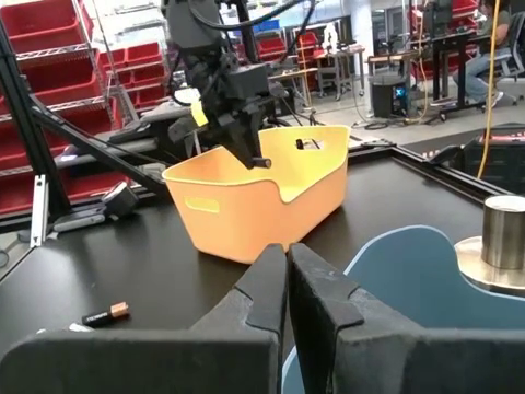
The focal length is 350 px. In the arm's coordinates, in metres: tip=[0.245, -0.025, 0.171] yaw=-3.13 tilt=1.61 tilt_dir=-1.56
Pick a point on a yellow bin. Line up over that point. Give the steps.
Yellow bin: at (253, 208)
Going straight down, the gripper lands: below the picture
Gap right in the picture ≈ -0.020 m
Gap up in the picture ≈ 0.295 m
Picture right, in the arm's axes = (cos(yaw), sin(yaw)) = (cos(-3.13), sin(-3.13)) = (-1.000, -0.012)
Picture up, in the arm's axes = (-sin(yaw), cos(yaw)) = (0.012, -1.000)
Move = gap right × picture right + gap up × picture up = -0.020 × (-1.000, -0.012) + 0.295 × (0.012, -1.000) = (0.024, -0.295) m
New position = tip + move = (0.245, -0.025) + (0.024, -0.295) = (0.269, -0.320) m
Distance to move = √(0.024² + (-0.295)²) = 0.296 m
Lined up before moving (within 0.02 m)? 0.296 ≥ 0.02, so no
